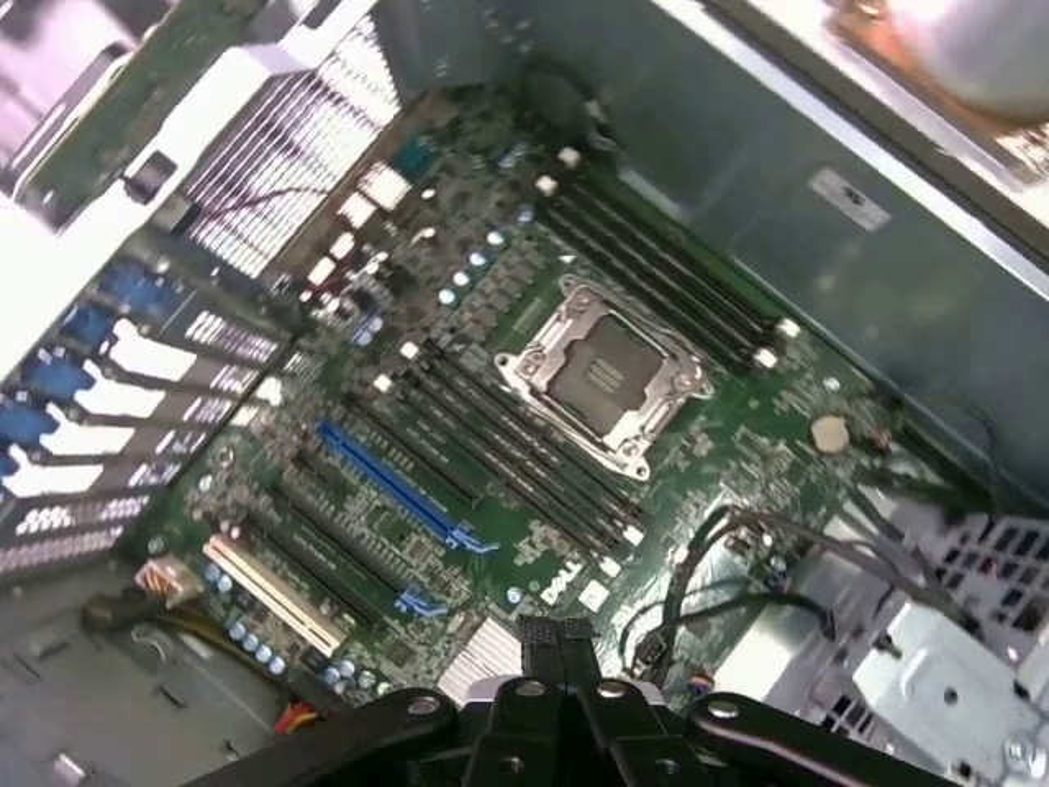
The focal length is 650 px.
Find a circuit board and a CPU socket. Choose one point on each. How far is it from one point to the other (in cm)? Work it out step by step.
Circuit board: pixel (413, 509), depth ≈ 33.7 cm
CPU socket: pixel (607, 373), depth ≈ 34.8 cm
Gap in the image plane ≈ 12.5 cm
Depth gap = 34.8 − 33.7 = 1.1 cm
Straight-line distance = √(gap in the image plane² + depth gap²) = √(12.5² + 1.1²) = 12.5 cm
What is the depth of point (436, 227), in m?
0.356
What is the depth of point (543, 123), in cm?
36.0
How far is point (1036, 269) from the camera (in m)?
0.205
